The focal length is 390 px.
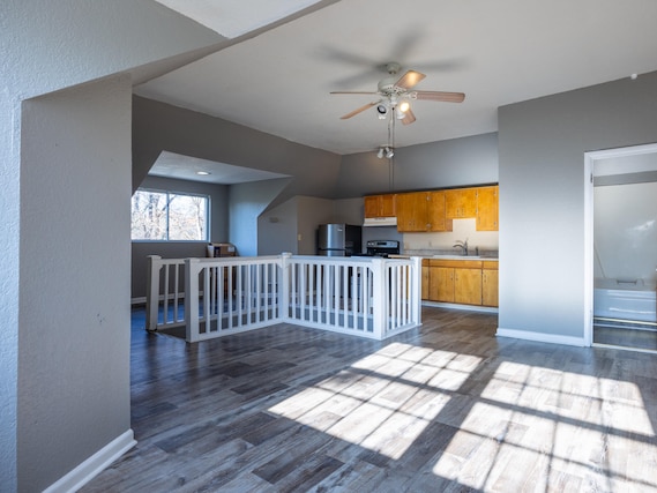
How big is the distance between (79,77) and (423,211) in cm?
628

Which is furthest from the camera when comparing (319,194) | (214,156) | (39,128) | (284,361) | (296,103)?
(319,194)

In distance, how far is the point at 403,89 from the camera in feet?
11.3

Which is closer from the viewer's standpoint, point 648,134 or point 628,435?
point 628,435

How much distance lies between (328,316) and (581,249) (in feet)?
9.63

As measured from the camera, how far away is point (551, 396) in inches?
108

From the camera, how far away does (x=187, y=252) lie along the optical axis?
8.00 meters

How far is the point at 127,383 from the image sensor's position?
2117mm

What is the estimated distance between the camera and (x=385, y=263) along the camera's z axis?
179 inches

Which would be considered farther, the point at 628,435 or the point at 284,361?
the point at 284,361

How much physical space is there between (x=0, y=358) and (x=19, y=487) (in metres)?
0.51

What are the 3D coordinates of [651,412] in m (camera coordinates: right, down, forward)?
(2.10, 1.08, 2.45)

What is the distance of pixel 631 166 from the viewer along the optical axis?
18.1ft

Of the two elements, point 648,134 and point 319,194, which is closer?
point 648,134

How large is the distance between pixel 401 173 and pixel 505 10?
449cm

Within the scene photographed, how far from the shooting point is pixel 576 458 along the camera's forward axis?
195cm

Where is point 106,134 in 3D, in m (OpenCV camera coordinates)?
(-1.09, -0.55, 1.95)

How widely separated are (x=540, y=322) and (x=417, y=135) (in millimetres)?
3210

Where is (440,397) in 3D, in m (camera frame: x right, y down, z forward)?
(0.80, 1.08, 2.74)

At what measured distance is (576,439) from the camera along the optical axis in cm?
214

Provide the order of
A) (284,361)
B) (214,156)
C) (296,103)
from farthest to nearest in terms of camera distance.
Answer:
1. (214,156)
2. (296,103)
3. (284,361)

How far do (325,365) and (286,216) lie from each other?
4936 millimetres

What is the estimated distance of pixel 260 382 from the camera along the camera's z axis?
3.07 m
